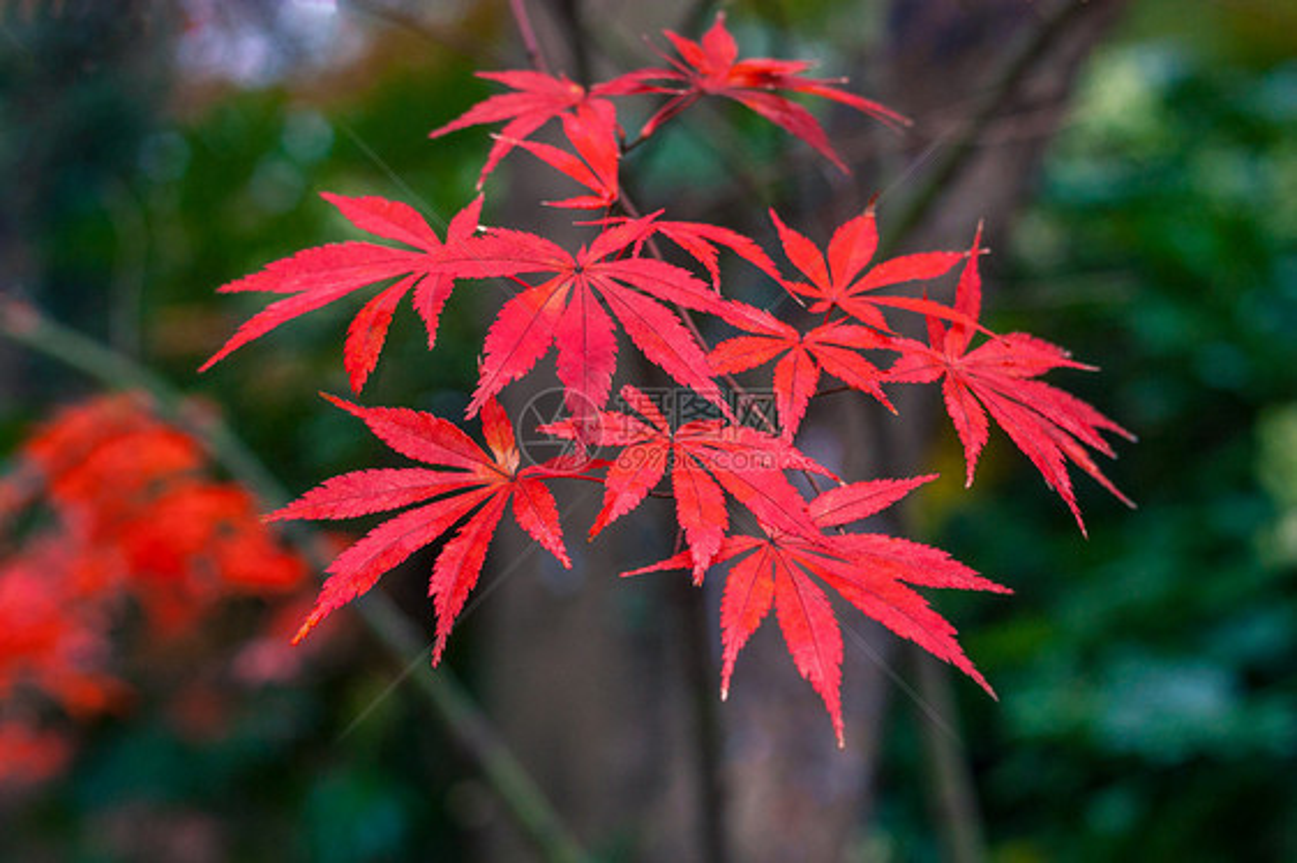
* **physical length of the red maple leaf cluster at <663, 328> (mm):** 165
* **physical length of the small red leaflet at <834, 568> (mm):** 68
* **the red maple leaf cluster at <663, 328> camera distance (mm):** 225
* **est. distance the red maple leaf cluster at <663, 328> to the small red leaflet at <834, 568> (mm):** 55
